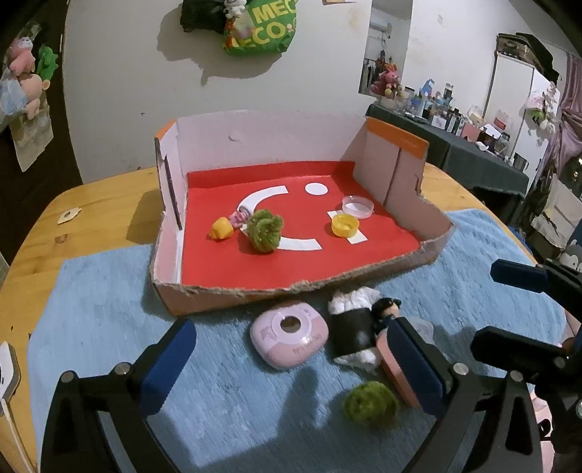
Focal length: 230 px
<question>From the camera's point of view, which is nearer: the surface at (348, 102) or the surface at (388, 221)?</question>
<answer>the surface at (388, 221)</answer>
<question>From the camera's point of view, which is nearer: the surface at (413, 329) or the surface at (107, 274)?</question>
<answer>the surface at (413, 329)</answer>
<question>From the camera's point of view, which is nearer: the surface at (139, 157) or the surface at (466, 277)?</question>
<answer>the surface at (466, 277)</answer>
